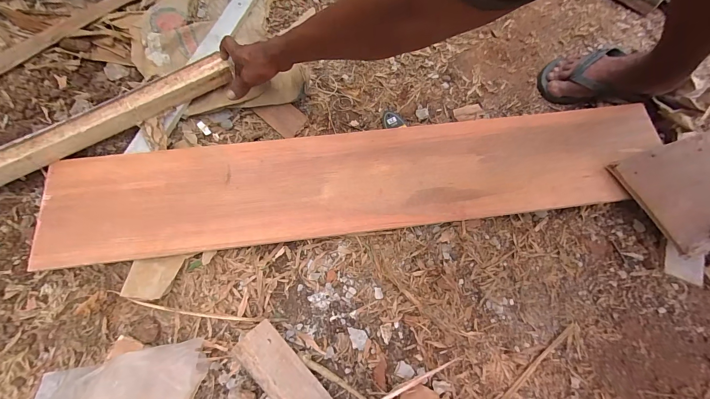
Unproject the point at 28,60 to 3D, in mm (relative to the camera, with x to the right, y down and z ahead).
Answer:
(-661, -282, 613)

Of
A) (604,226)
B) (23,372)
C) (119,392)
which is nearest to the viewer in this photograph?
(119,392)

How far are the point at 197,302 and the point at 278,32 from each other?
22.84 inches

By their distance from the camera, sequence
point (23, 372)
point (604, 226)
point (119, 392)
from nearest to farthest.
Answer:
1. point (119, 392)
2. point (23, 372)
3. point (604, 226)

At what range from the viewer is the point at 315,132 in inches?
22.48

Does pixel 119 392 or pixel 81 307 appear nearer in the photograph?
pixel 119 392

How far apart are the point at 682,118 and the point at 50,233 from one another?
3.647 feet

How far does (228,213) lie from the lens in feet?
1.62

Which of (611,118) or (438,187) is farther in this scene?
(611,118)

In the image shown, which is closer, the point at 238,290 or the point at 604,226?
the point at 238,290

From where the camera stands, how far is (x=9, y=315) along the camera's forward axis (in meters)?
0.46

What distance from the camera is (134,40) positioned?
0.65m

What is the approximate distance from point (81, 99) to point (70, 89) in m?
0.04

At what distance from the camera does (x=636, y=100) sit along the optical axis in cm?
59.2

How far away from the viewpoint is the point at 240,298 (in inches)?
18.63

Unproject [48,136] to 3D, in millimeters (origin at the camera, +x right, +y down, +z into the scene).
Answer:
(-495, -102, 489)

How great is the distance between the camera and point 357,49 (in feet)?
1.26

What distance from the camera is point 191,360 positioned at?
16.10 inches

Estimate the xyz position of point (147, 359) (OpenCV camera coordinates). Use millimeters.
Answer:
(-276, 213, 403)

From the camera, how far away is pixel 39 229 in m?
0.48

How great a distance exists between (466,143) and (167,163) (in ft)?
1.73

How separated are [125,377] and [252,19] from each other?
2.336 feet

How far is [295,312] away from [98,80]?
62.1 centimetres
